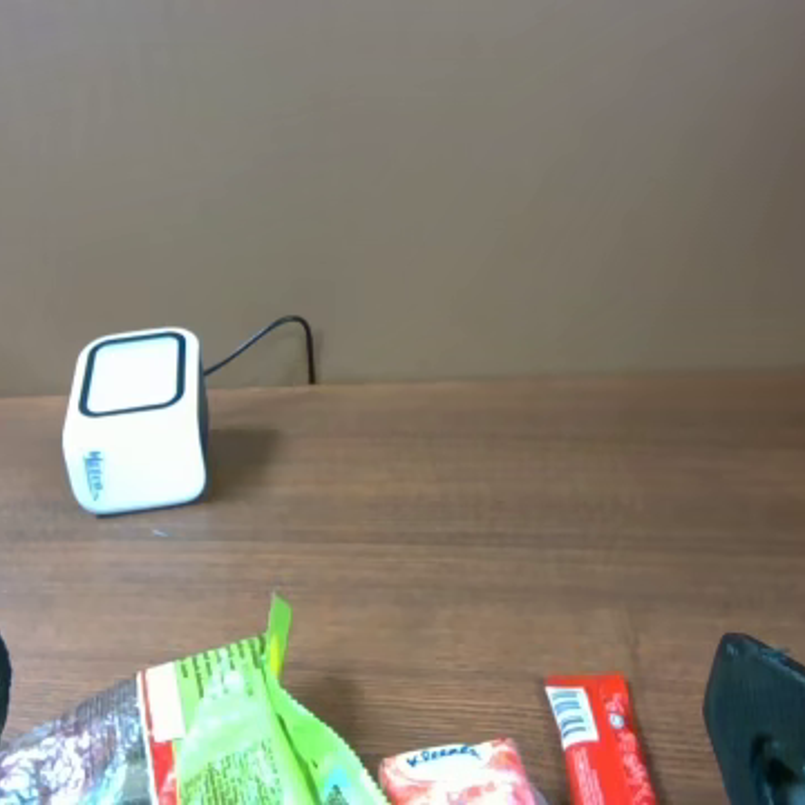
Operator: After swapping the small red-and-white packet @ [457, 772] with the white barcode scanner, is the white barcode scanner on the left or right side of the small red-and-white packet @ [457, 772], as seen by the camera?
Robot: right
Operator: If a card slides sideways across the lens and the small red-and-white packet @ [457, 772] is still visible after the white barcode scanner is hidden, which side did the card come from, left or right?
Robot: left
